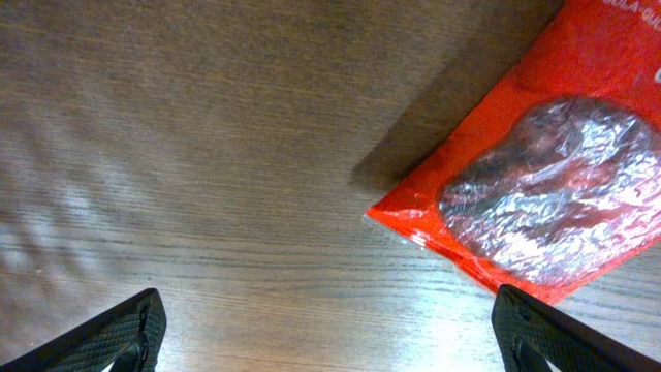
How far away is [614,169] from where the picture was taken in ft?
0.433

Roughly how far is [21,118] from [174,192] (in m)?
0.075

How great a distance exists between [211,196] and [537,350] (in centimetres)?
14.9

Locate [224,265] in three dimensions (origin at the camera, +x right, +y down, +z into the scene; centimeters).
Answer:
(-6.0, 4.4, 19.0)

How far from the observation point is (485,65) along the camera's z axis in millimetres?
145

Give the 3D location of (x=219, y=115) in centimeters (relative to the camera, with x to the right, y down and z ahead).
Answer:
(-5.2, -3.3, 15.4)

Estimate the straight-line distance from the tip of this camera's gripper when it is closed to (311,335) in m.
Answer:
0.133

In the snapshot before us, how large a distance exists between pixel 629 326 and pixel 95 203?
1.057ft

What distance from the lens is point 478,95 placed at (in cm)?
15.0

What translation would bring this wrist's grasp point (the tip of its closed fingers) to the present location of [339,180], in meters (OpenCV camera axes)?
(0.005, -0.037, 0.072)

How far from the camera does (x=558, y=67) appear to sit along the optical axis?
13.4cm

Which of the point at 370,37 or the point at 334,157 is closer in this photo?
the point at 370,37

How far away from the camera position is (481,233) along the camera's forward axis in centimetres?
15.1

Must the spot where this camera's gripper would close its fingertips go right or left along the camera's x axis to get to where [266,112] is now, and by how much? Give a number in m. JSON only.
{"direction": "left", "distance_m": 0.028}

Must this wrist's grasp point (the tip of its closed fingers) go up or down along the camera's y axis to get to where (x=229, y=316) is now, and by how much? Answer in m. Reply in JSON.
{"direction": "down", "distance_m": 0.047}

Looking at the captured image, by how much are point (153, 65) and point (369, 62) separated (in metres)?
0.094

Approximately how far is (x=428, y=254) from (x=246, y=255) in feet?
0.332

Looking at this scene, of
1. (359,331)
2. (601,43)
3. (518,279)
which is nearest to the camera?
(601,43)

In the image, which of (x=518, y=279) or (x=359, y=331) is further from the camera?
(x=359, y=331)

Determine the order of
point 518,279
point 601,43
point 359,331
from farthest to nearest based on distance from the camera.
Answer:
point 359,331
point 518,279
point 601,43

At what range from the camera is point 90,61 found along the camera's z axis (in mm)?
145

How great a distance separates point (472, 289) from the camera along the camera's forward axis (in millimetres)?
197

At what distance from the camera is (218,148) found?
16.1cm

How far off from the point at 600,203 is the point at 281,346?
0.628 feet

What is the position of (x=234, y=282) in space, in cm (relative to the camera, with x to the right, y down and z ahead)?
(-5.6, 5.6, 19.6)

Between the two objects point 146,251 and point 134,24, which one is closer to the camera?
point 134,24

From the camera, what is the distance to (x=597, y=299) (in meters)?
0.200
